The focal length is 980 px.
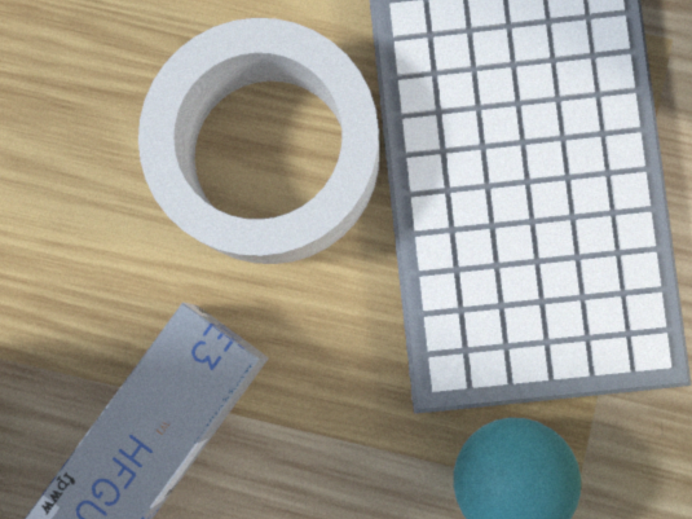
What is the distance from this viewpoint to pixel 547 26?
0.47 meters

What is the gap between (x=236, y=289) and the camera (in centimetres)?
48.2

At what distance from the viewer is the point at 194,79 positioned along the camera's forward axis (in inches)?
17.42

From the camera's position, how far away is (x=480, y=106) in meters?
0.47

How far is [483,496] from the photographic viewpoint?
419 mm

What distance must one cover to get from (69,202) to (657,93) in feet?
0.97

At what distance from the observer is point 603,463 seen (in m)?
0.47

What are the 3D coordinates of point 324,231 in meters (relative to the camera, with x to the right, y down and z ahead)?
(-0.010, -0.013, 0.434)

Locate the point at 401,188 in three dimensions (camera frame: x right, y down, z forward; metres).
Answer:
(0.027, -0.034, 0.469)

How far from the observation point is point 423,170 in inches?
18.34

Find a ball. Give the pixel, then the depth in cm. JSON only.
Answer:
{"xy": [516, 482], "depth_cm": 41.3}

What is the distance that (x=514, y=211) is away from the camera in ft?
1.52
